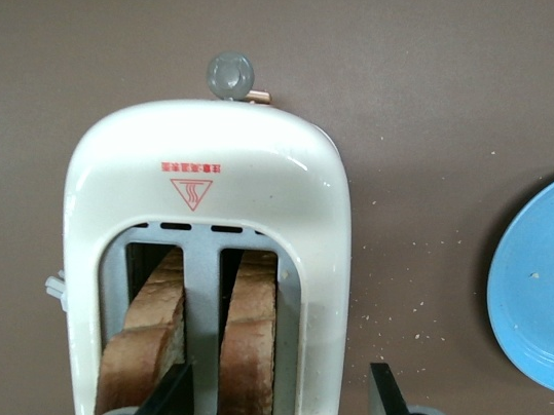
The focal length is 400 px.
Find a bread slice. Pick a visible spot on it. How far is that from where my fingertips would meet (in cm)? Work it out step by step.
Where the fingertips would meet: at (281, 378), depth ≈ 16.4 cm
Bread slice: at (248, 342), depth ≈ 14.1 cm
Forward = object depth - fingertip depth = 14.1 - 16.4 = -2.3 cm
Right of the fingertips ≈ -1.0 cm
Down from the fingertips ≈ -2.2 cm
Straight-line distance = sqrt(forward^2 + right^2 + down^2) = sqrt((-2.3)^2 + (-1.0)^2 + (-2.2)^2) = 3.3 cm
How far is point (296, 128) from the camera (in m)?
0.163
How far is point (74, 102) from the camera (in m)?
0.312
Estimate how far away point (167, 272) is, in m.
0.186
